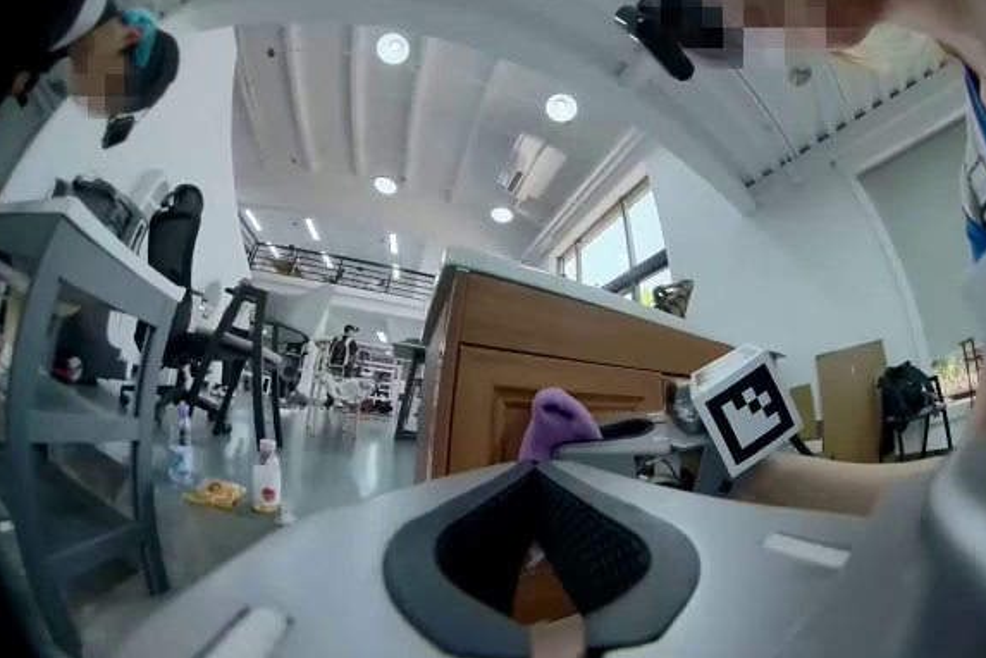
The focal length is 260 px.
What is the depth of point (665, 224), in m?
3.376
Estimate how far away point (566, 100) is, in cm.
319.9
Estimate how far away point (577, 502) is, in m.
0.076
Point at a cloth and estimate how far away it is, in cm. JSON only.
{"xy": [556, 415], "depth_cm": 21.6}
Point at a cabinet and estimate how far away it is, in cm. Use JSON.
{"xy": [503, 360], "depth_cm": 24.5}
